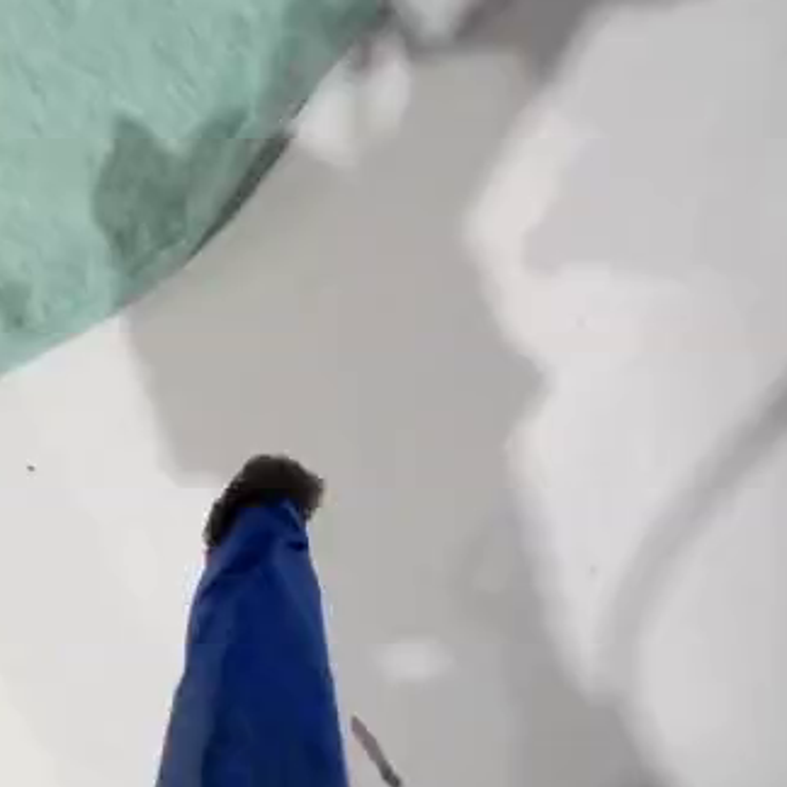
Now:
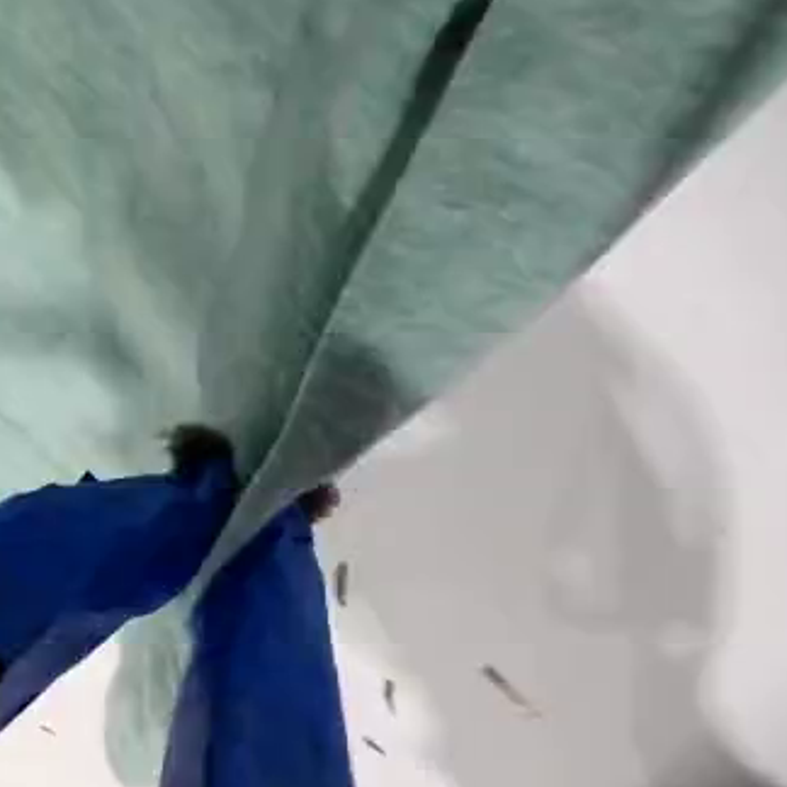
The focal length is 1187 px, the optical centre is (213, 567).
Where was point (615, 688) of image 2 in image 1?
[497, 761]
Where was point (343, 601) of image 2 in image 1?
hidden
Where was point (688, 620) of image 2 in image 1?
[579, 683]
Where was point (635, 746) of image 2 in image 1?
out of view
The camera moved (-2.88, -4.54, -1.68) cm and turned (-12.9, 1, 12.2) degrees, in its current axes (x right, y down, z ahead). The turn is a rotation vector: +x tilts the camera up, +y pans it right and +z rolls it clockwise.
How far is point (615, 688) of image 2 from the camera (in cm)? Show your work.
In image 1: (497, 761)
Lens distortion: small
With the camera's turn undone = (497, 761) rotated by (12.9, -1, -12.2) degrees = (480, 432)
Parallax in y = 432 - 688 = -256 px
Pixels from centre = 432 - 567 = -135 px
Depth = (focal length × move down - pixels from centre × move ahead) / parallax = (1187 × (-4.54) - (-135) × (-1.68)) / (-256) = (-5388.98 - 226.8) / (-256) = -5615.78 / (-256) = 21.9 cm
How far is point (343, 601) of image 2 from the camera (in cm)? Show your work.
In image 1: hidden, so can't triangulate
Estimated depth ≈ 22.7 cm
